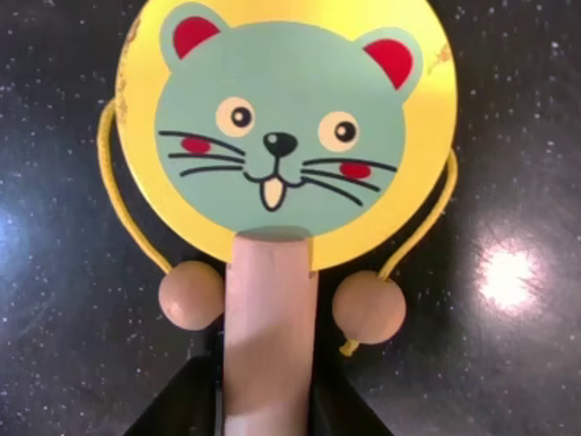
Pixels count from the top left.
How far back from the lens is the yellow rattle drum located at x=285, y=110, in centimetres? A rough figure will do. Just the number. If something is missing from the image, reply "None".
7

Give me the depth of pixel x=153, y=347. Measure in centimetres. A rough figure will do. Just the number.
10

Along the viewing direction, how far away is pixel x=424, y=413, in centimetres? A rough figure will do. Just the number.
10

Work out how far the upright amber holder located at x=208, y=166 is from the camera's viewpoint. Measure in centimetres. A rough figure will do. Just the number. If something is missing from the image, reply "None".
None

